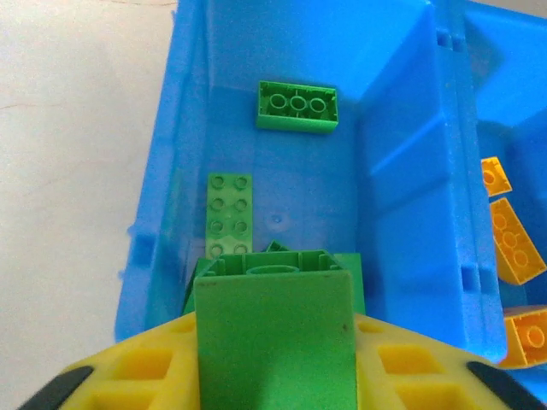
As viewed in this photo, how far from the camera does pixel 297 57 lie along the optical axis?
0.803ft

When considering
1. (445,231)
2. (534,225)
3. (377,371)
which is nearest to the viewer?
(377,371)

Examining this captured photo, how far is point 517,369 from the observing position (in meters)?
0.218

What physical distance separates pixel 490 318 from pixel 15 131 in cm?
31.9

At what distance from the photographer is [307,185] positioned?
267 millimetres

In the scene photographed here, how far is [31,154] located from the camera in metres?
0.241

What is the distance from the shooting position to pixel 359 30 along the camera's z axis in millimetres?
222

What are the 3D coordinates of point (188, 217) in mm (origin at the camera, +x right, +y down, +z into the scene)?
(-53, 8, 210)

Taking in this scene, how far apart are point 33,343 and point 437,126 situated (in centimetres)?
27.3

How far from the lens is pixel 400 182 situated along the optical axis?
212mm

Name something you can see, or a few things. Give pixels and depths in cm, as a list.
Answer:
- green brick (274, 349): 6.6 cm

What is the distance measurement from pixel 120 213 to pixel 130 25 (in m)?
0.169

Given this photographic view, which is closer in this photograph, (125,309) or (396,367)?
(396,367)

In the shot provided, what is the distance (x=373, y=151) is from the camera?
25.2cm

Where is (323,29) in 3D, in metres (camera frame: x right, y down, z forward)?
(0.033, -0.117, 0.222)

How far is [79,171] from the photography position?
0.244 meters

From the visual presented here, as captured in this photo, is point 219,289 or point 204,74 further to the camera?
point 204,74

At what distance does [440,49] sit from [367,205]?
0.367 feet
